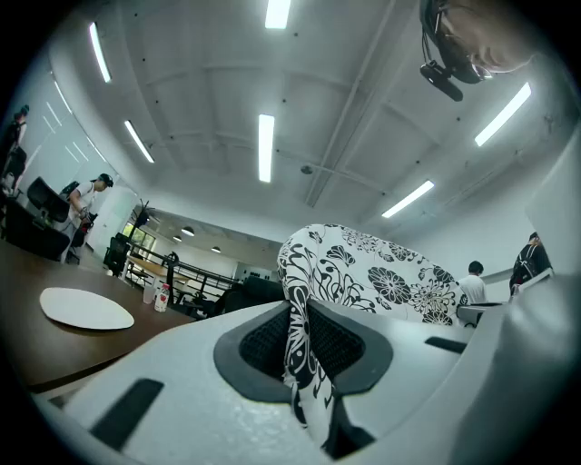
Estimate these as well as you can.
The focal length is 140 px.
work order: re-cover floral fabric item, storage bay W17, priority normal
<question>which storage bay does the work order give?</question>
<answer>bay W17</answer>
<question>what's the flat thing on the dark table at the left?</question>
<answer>it's a white, rounded flat object that looks like a plate or mat.</answer>
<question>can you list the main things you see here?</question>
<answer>patterned fabric, table, white plate-like disc, people, ceiling lights</answer>
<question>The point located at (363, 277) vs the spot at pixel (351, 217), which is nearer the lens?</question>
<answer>The point located at (363, 277)</answer>
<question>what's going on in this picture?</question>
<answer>it's a fisheye view of a gripper holding a black and white floral fabric item in a big white room with people in the background.</answer>
